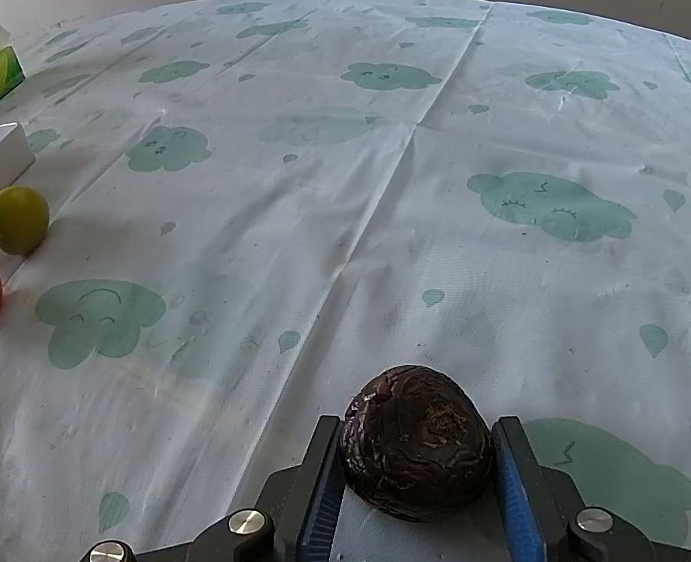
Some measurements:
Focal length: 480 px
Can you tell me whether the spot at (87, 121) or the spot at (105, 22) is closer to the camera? The spot at (87, 121)
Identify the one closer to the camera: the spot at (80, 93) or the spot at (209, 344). The spot at (209, 344)
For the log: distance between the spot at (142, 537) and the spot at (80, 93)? 39.6 cm
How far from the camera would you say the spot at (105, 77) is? 38.2 cm
